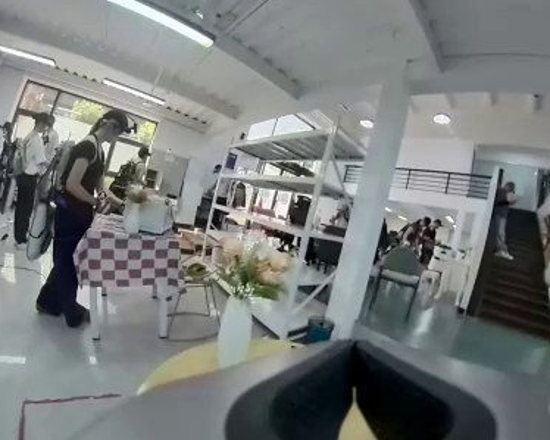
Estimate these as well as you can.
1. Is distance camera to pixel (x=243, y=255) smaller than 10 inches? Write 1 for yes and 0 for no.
0
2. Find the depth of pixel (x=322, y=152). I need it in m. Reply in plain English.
Relative to the camera, pixel (x=322, y=152) sits at a depth of 2.267 meters.
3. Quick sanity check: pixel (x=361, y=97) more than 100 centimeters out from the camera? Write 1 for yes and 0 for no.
1
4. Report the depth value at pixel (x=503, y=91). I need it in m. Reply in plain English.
Relative to the camera, pixel (x=503, y=91) sits at a depth of 1.049 meters.
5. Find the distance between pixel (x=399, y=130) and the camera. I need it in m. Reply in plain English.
Seen from the camera, pixel (x=399, y=130) lies at a depth of 1.763 meters.
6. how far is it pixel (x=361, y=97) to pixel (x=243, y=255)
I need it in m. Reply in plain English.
The estimated distance from pixel (x=243, y=255) to pixel (x=361, y=97) is 2.537 meters.
